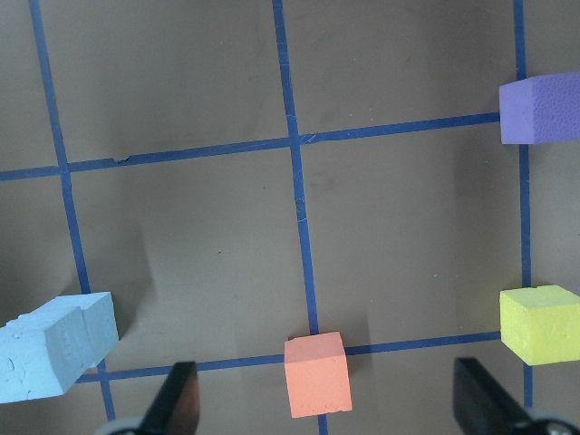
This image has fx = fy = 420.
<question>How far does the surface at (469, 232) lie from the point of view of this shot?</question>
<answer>455 mm</answer>
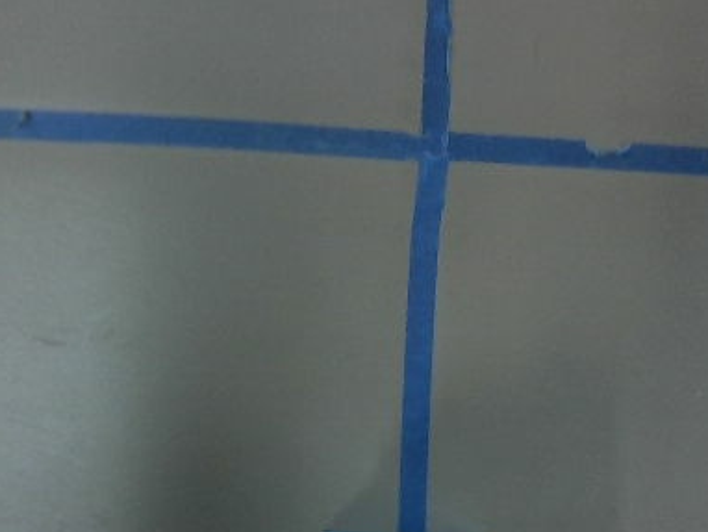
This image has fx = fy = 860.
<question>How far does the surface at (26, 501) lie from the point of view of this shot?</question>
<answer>301 mm</answer>
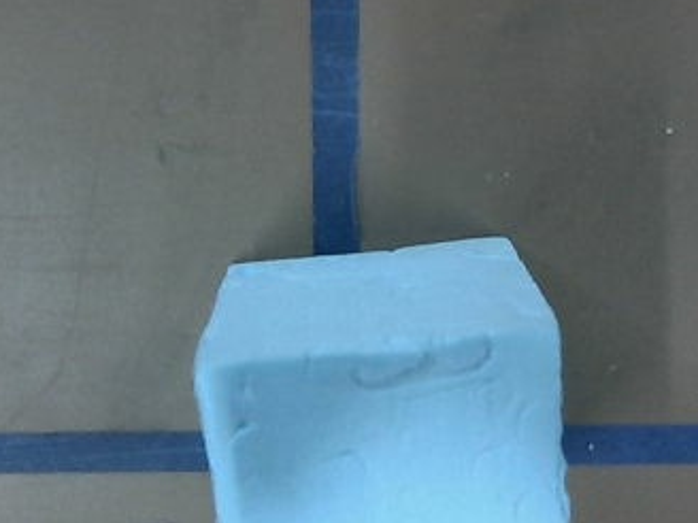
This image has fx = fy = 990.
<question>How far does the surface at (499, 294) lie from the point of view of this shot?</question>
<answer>175 mm</answer>
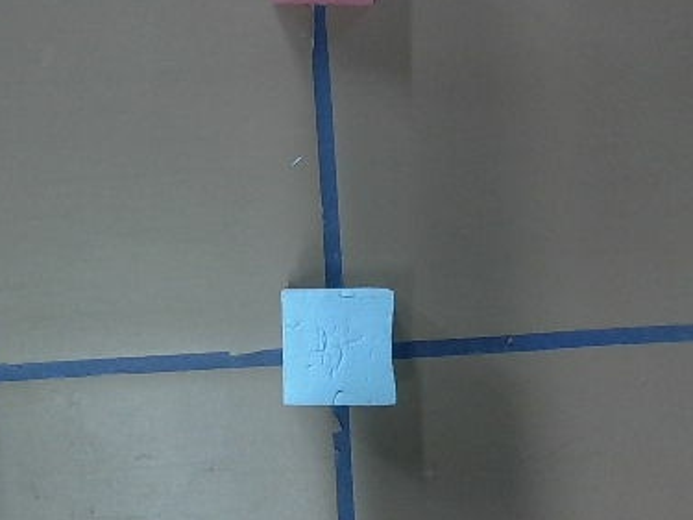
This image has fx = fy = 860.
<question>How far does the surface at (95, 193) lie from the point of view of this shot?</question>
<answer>499 mm</answer>
